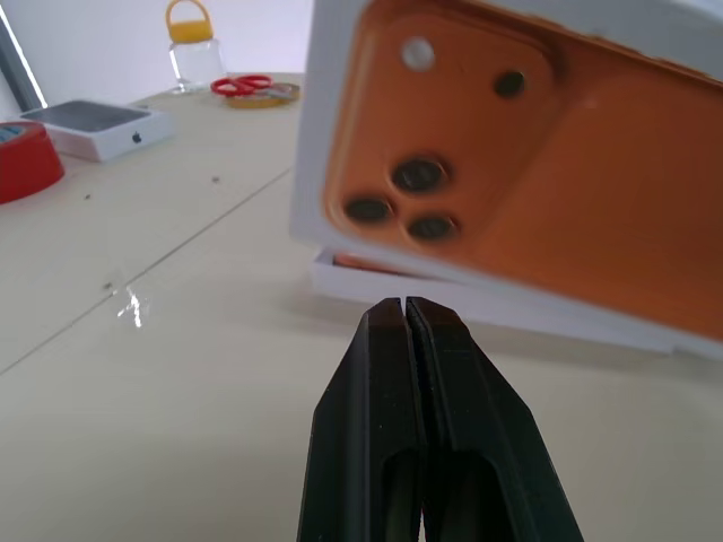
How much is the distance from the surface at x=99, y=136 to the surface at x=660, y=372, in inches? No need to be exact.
20 inches or so.
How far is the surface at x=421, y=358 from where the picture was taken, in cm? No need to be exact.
Maybe 7 centimetres.
